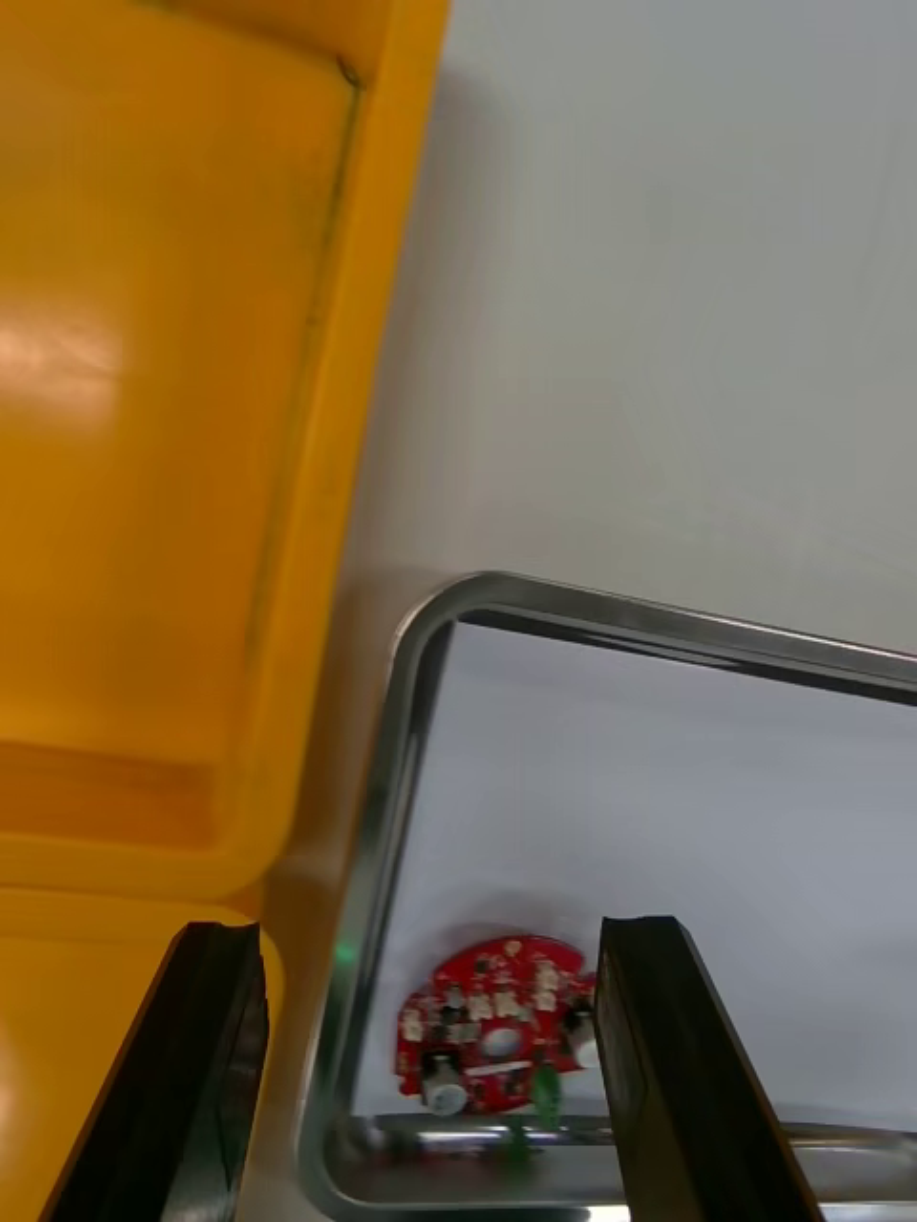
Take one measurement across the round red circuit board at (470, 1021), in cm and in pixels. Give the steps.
Physical size ≈ 7.5 cm
Endpoints: (398, 1017), (573, 1027)
Apparent size = √((573 - 398)² + (1027 - 1017)²) = 175 px
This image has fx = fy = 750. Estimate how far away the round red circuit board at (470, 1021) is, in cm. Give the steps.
Depth = focal length × physical size / apparent size = 750 × 7.5 / 175 = 32.1 cm
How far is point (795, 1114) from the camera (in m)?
0.36
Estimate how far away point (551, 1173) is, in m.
0.31
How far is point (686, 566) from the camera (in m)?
0.32
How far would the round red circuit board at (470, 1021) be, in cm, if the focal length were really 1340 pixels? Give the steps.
Depth = focal length × physical size / apparent size = 1340 × 7.5 / 175 = 57.4 cm
